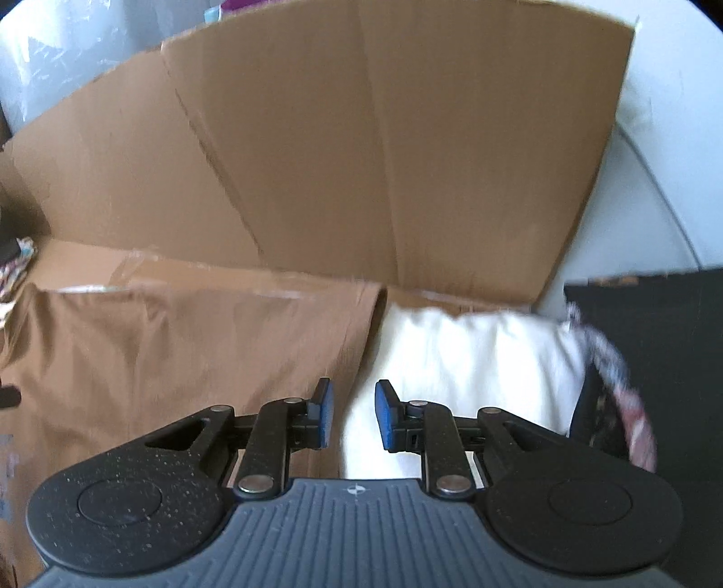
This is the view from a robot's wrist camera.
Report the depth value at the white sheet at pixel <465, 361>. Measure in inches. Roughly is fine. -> Roughly 8 in from the viewpoint.
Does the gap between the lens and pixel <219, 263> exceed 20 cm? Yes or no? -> Yes.
